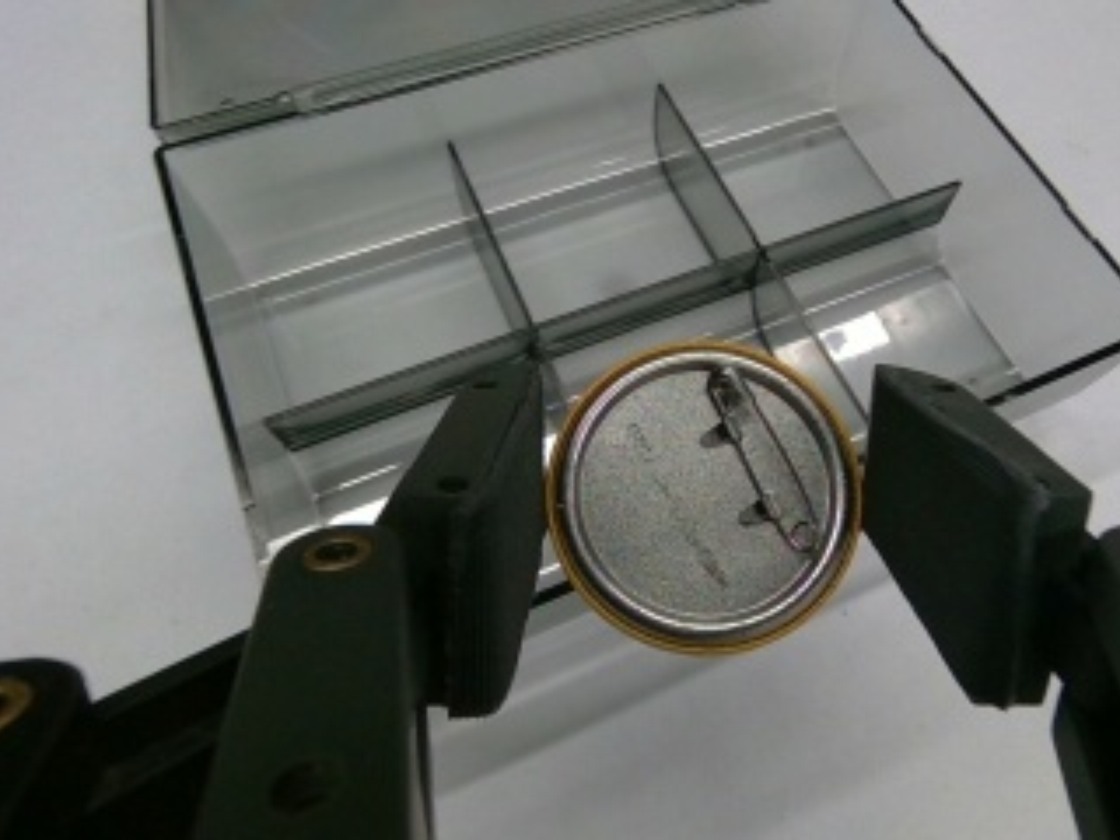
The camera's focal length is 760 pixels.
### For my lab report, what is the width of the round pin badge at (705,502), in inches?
1.6 inches or so.

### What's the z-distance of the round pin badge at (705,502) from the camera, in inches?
Its depth is about 3.9 inches.

